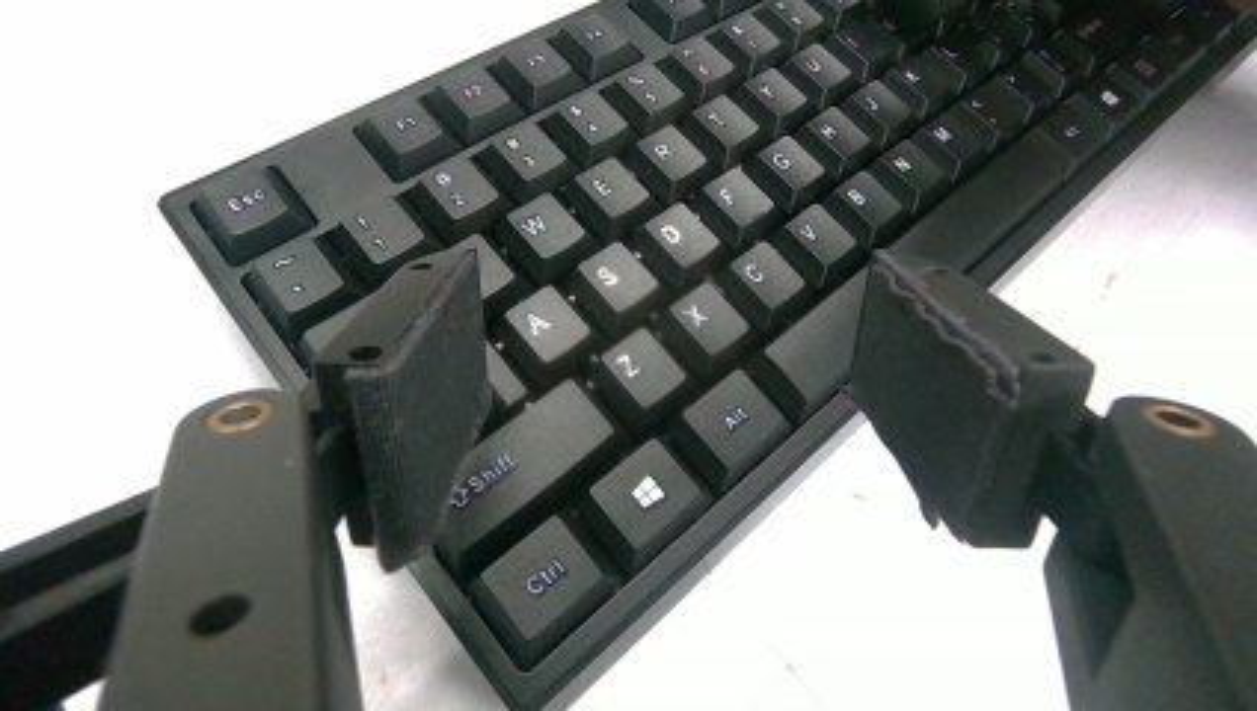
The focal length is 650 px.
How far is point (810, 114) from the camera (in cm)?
17.2
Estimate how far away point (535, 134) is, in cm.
15.0
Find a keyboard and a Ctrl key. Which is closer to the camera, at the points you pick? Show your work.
Keyboard: at (674, 155), depth ≈ 15.3 cm
Ctrl key: at (538, 591), depth ≈ 11.0 cm
Comparison: 11.0 < 15.3
Closer to the camera: Ctrl key
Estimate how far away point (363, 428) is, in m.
0.075
